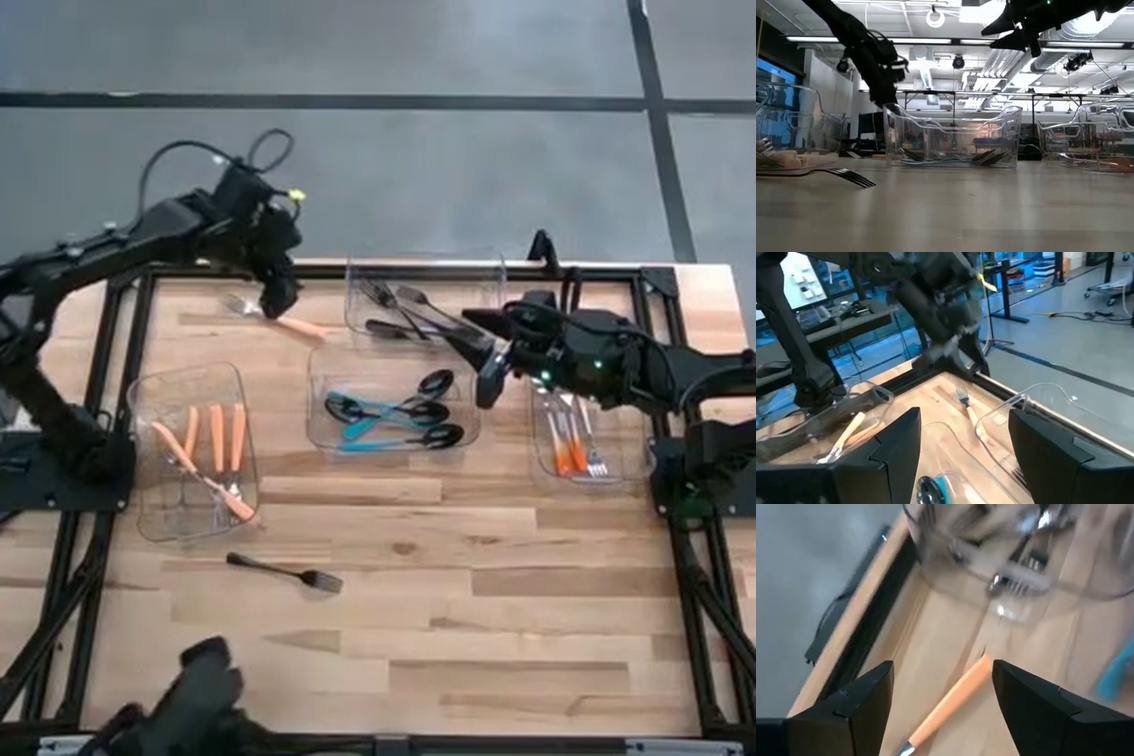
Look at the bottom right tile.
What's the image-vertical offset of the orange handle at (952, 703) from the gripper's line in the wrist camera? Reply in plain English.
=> In the eye-in-hand camera, the up/down gap between the gripper's aim and the orange handle at (952, 703) is 8.8 centimeters down.
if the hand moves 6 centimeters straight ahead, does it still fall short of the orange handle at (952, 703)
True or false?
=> True.
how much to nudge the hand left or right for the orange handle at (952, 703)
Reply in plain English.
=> For the fingers to line up with the orange handle at (952, 703), the hand should shift 1.7 centimeters to the right.
